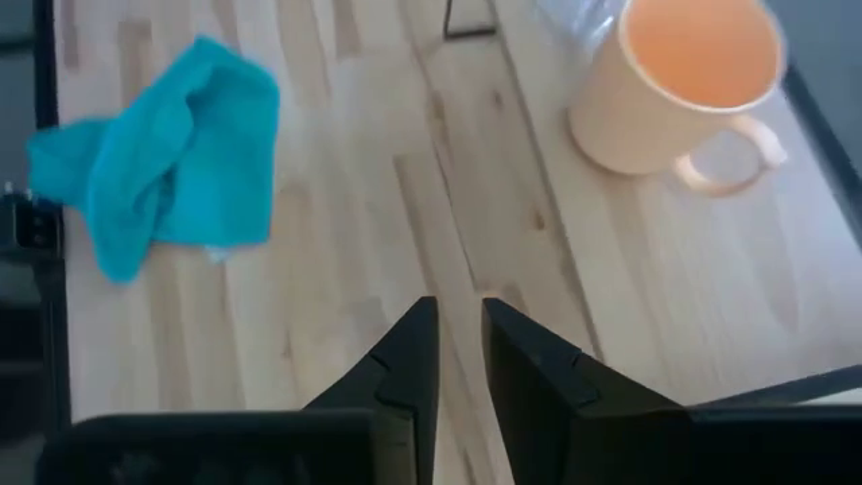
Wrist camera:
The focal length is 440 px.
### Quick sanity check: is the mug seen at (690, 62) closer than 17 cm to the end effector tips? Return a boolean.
False

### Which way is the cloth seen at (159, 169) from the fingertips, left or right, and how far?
26.1 cm left.

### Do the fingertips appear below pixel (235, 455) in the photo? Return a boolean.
False.

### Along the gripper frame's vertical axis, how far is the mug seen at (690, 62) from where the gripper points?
6.3 cm up.

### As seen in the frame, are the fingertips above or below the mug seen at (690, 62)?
Below.

